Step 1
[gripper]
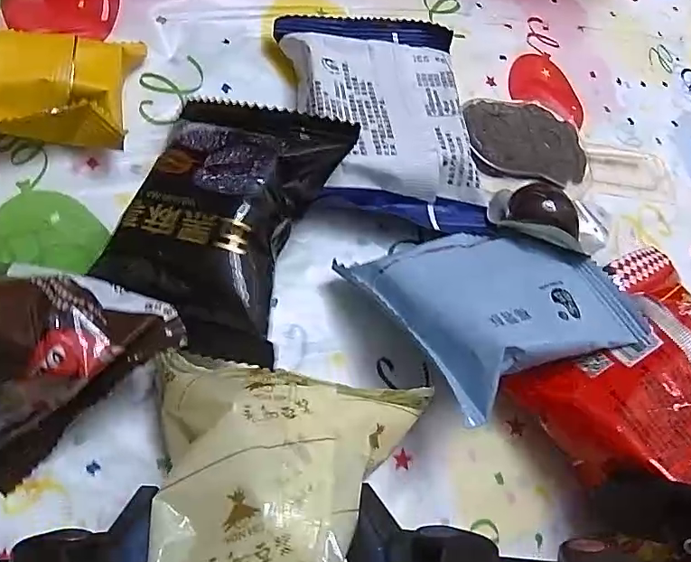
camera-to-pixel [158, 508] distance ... 13 centimeters
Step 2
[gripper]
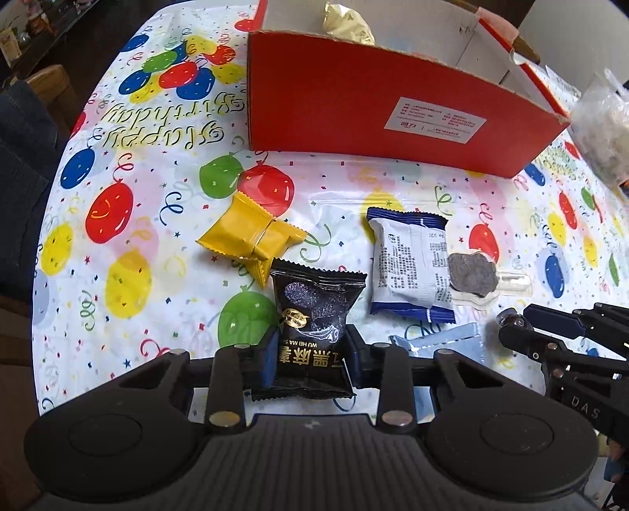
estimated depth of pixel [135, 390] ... 6 centimeters
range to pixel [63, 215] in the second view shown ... 18 centimeters
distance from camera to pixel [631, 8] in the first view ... 32 centimeters
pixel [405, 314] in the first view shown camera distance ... 18 centimeters
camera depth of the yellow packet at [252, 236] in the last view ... 18 centimeters
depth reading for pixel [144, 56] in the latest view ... 26 centimeters
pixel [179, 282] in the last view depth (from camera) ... 18 centimeters
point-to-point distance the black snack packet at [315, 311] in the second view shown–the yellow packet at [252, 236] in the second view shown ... 6 centimeters
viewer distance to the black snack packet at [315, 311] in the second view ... 15 centimeters
